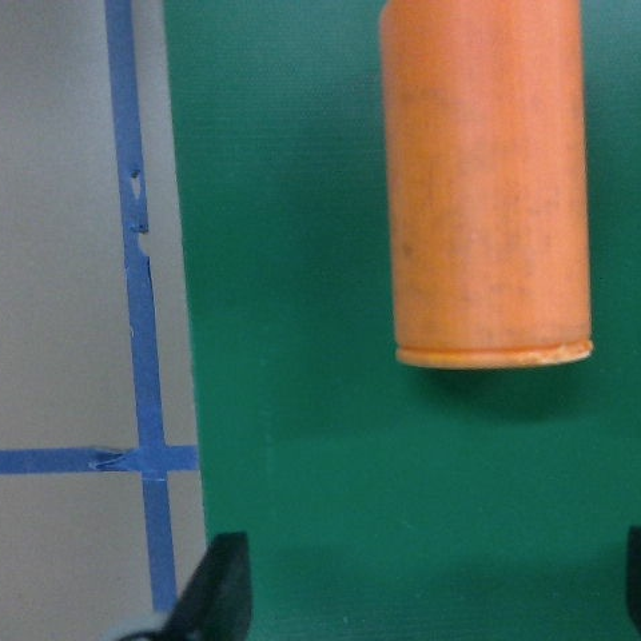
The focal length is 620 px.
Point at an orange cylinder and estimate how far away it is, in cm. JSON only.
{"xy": [482, 74], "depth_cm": 13.0}
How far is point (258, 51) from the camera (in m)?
0.162
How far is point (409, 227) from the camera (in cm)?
14.1
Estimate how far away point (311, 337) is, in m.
0.168
